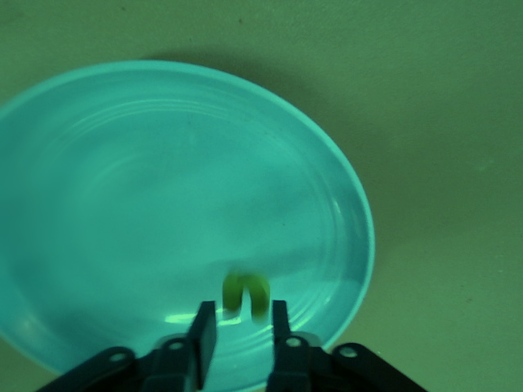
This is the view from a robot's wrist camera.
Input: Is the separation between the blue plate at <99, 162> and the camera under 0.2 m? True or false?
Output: true
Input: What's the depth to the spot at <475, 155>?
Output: 0.167 m
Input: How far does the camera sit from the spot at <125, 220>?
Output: 0.160 m
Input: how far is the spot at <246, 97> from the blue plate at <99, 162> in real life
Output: 0.075 m
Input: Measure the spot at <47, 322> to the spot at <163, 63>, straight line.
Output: 0.156 m
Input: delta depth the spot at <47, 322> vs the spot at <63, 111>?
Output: 0.046 m
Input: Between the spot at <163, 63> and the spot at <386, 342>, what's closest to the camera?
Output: the spot at <163, 63>
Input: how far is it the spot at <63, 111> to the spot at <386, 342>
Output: 0.240 m
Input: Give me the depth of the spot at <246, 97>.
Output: 0.127 m
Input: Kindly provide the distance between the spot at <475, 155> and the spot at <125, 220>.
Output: 0.186 m
